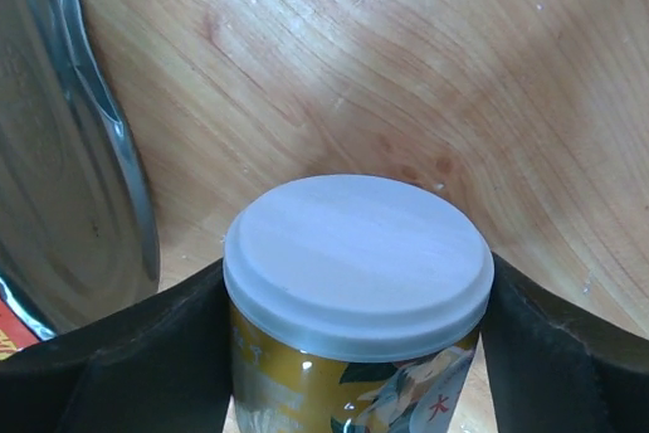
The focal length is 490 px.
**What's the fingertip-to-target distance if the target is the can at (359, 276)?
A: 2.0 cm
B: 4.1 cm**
B: 4.1 cm

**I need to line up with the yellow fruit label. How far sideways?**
0.5 cm left

